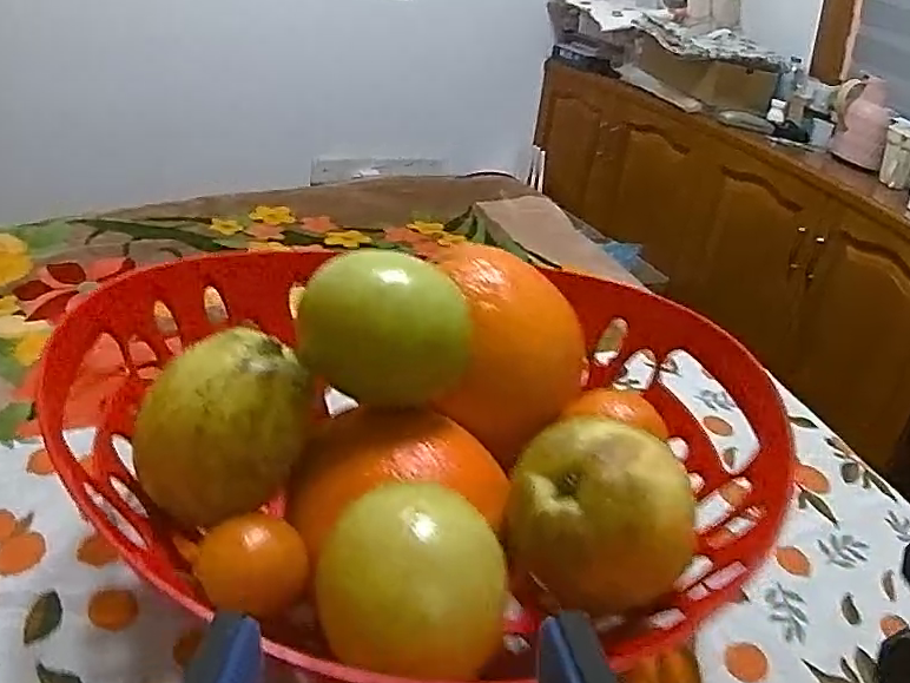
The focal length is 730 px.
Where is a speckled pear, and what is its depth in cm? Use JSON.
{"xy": [222, 426], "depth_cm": 21.0}
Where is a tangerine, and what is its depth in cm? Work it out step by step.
Position in the image: (251, 564)
Edge pixels: (225, 520), (280, 614)
Apparent span = sqrt((280 - 225)^2 + (614 - 520)^2) = 109 px
Physical span ≈ 3.2 cm
Distance = focal length * physical span / apparent span = 730 * 3.2 / 109 = 21.4 cm
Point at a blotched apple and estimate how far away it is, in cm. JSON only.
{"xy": [601, 514], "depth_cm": 19.0}
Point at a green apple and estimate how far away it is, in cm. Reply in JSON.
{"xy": [383, 328], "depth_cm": 21.9}
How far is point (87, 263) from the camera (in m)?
1.094
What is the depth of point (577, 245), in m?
1.352
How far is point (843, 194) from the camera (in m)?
1.257
